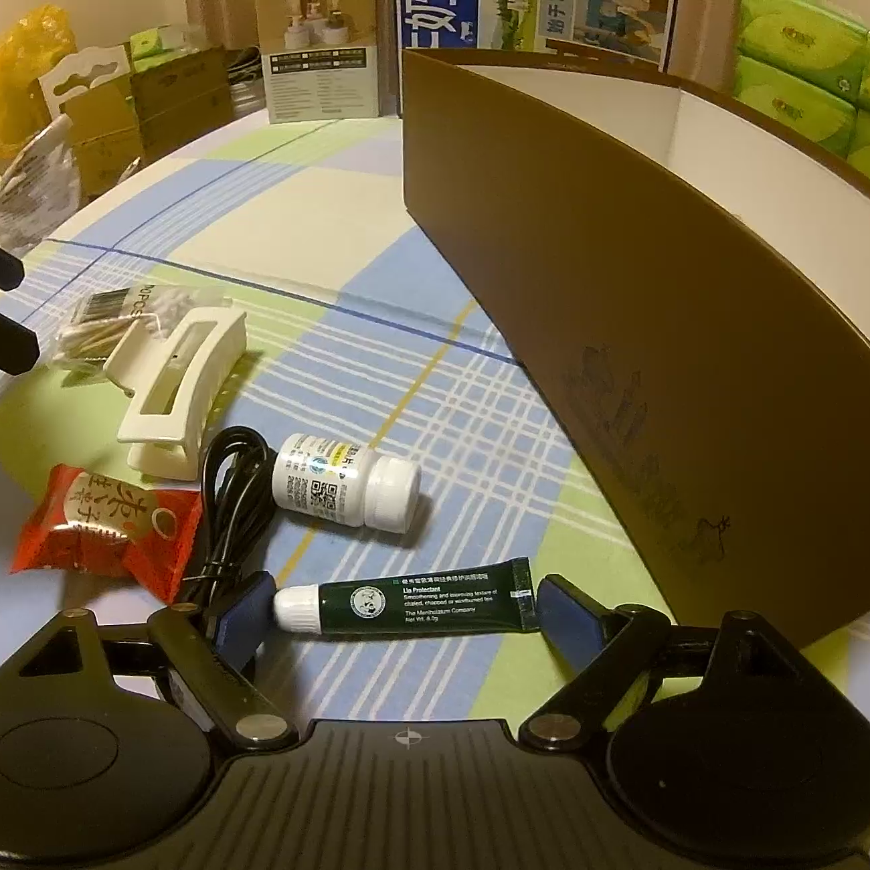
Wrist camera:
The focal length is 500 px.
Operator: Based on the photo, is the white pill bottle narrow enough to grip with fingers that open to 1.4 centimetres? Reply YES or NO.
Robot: NO
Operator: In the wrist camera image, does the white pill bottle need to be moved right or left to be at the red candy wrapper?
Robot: left
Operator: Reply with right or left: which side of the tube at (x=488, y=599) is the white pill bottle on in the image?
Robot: left
